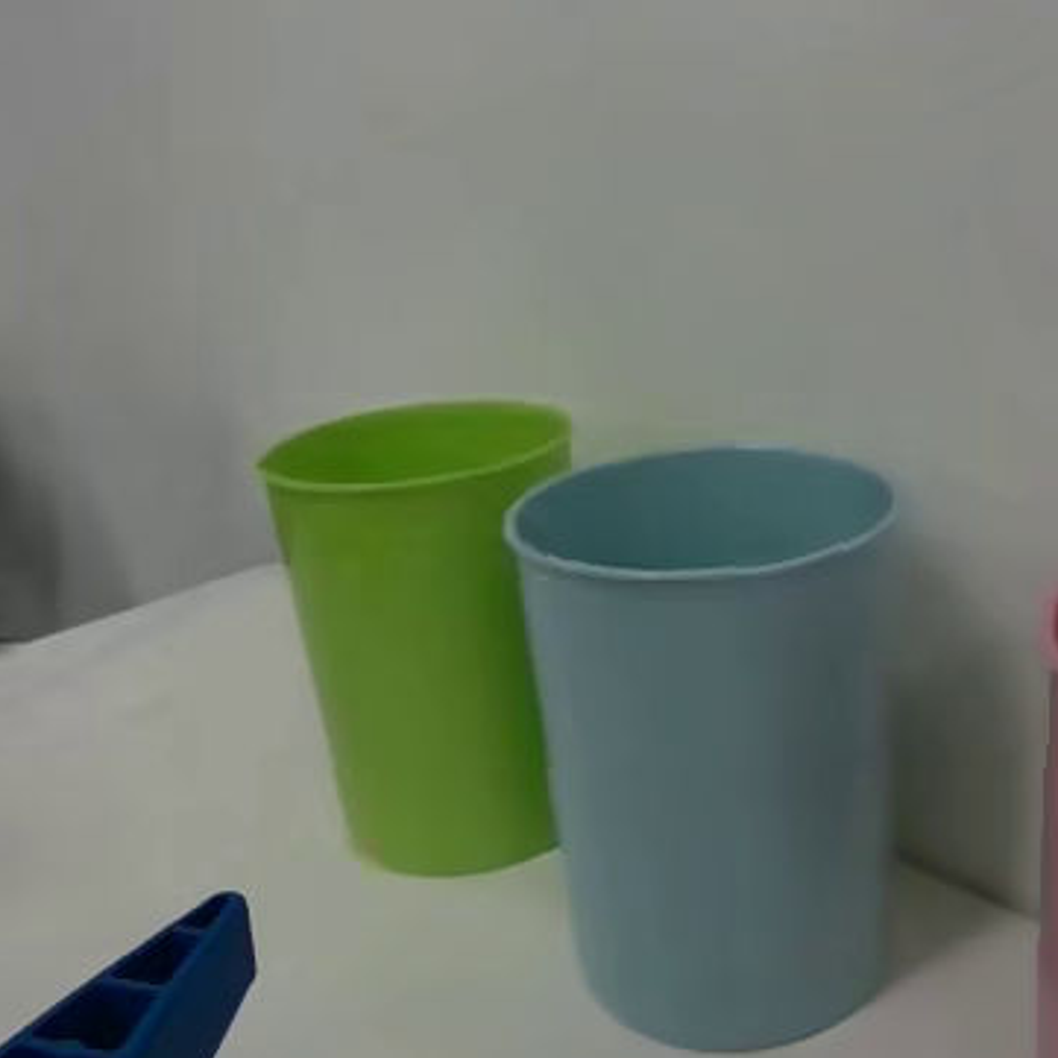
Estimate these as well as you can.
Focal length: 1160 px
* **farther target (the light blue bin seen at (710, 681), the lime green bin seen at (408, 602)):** the lime green bin
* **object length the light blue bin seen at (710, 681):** 27 cm
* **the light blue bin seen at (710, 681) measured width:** 14 cm
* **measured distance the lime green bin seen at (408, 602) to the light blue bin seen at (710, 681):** 20 cm
